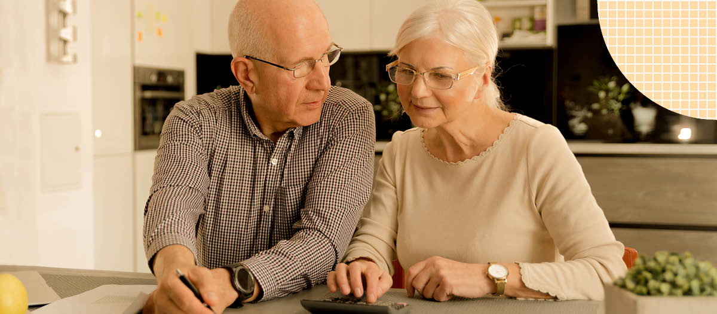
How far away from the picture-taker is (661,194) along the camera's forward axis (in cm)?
378

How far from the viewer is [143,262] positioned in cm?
401

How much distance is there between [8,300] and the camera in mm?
1026

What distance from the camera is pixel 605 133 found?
14.5 feet

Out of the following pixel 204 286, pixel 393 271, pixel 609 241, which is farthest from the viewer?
pixel 393 271

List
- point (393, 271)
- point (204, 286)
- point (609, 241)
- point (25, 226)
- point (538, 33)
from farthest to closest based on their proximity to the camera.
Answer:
point (538, 33), point (25, 226), point (393, 271), point (609, 241), point (204, 286)

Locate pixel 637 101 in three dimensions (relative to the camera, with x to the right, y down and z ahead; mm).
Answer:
(1768, -352, 4301)

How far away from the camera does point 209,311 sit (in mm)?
1080

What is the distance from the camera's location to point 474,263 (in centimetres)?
149

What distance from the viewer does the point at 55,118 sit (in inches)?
115

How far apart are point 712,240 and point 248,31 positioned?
3.17m

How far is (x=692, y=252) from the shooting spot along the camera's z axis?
3.71m

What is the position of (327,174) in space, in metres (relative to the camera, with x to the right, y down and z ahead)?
(-0.07, 0.04, 1.49)

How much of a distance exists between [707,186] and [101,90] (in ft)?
10.8

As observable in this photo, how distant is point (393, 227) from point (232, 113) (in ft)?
1.56

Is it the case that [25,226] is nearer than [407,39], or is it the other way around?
[407,39]

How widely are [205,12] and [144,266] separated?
1.79 meters

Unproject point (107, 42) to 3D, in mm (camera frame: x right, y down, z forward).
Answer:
(-1323, -603, 3580)

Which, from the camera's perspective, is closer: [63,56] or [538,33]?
[63,56]

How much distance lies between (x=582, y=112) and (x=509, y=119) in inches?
120

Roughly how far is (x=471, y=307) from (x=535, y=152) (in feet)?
1.51

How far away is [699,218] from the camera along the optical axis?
3.75 meters

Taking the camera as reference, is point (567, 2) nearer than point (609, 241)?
No
